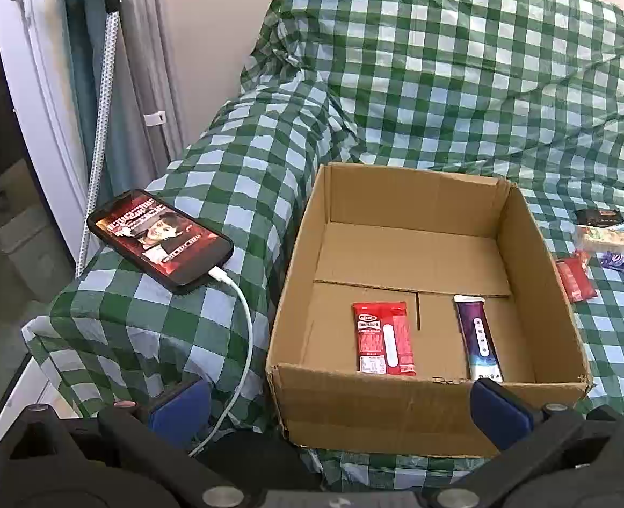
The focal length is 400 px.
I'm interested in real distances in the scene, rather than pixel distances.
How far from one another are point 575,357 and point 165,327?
1.160ft

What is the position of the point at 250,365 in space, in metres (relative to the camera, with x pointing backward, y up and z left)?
(-0.344, -0.098, 0.056)

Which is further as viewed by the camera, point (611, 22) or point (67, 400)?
point (611, 22)

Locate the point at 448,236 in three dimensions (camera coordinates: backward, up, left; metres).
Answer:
(-0.573, 0.028, -0.203)

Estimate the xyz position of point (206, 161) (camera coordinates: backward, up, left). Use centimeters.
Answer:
(-48.7, 11.9, 13.5)

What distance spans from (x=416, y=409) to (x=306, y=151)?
424 mm

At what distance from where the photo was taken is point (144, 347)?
0.996 ft

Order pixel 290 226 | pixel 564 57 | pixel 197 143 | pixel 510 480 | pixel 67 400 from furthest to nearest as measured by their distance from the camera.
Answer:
1. pixel 564 57
2. pixel 197 143
3. pixel 290 226
4. pixel 67 400
5. pixel 510 480

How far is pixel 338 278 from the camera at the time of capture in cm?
50.9

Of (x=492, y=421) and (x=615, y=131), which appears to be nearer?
(x=492, y=421)

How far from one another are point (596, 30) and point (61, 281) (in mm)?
1596

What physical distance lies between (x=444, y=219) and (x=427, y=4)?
45.6cm

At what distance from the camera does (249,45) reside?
3.040 ft

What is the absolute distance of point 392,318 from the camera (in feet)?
1.467

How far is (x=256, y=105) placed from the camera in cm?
62.9

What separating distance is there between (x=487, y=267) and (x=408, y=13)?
0.526m

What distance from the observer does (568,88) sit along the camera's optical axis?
25.58 inches

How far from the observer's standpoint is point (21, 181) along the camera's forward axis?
3.117ft

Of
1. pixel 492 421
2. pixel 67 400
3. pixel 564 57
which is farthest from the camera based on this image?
pixel 564 57

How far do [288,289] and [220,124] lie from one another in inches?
13.84

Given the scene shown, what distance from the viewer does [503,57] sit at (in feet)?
2.181

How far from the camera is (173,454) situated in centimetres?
6.8

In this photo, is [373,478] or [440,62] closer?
[373,478]
